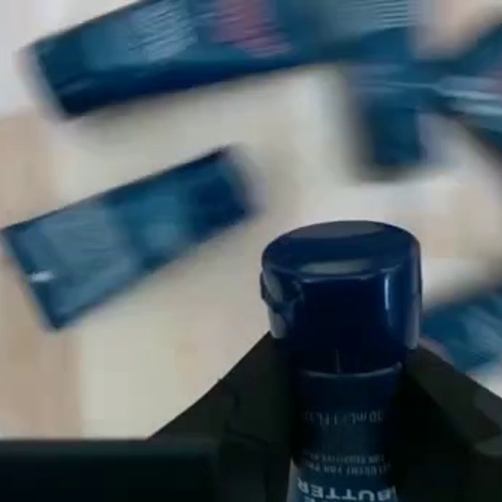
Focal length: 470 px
Looking through the camera, the dark navy blue small tube at pixel column 85, row 249 is about 176 mm away.
The true length of the dark navy blue small tube at pixel column 85, row 249, not its pixel size, is 94 mm.
The real width of the dark navy blue small tube at pixel column 85, row 249 is roughly 32 mm.
